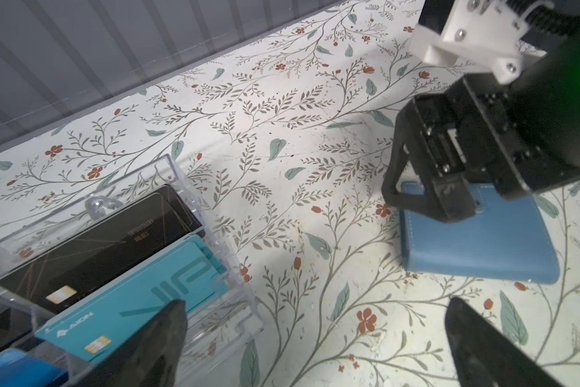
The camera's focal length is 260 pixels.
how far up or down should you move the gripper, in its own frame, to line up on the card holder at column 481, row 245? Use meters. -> down: 0.050
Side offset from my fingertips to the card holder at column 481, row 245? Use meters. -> right: 0.126
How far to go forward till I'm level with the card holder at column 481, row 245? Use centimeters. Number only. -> 8.5
